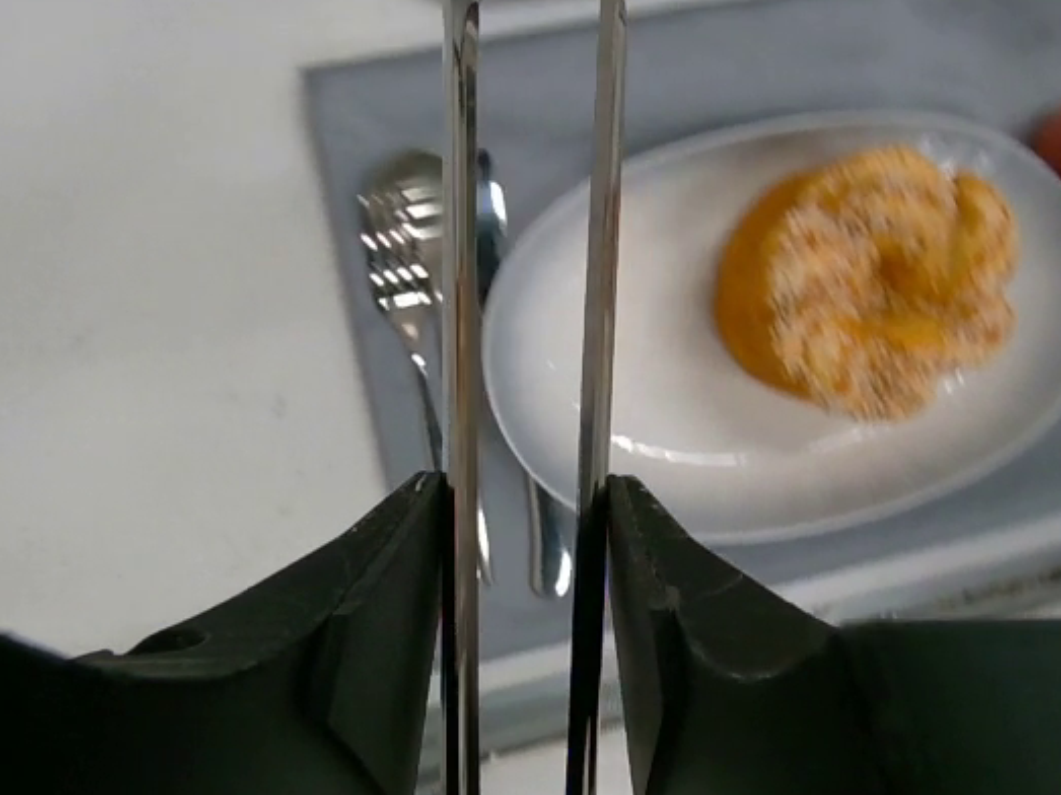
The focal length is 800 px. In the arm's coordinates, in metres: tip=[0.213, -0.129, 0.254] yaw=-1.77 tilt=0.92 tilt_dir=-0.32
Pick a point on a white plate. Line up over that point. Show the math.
White plate: at (743, 461)
Spot straight below the gripper: (470, 448)
Offset right in the picture ≈ 0.137 m
Offset up in the picture ≈ -0.009 m
Picture right, in the arm's axes = (cos(yaw), sin(yaw)) = (cos(-1.77), sin(-1.77)) = (-0.198, -0.980)
Picture up, in the arm's axes = (-sin(yaw), cos(yaw)) = (0.980, -0.198)
Move = offset right × picture right + offset up × picture up = 0.137 × (-0.198, -0.980) + (-0.009) × (0.980, -0.198) = (-0.036, -0.132) m
Target = tip + move = (0.213, -0.129) + (-0.036, -0.132) = (0.177, -0.261) m
Distance to move = √((-0.036)² + (-0.132)²) = 0.137 m
Lined up to begin with (within 0.02 m)? 0.137 ≥ 0.02, so no
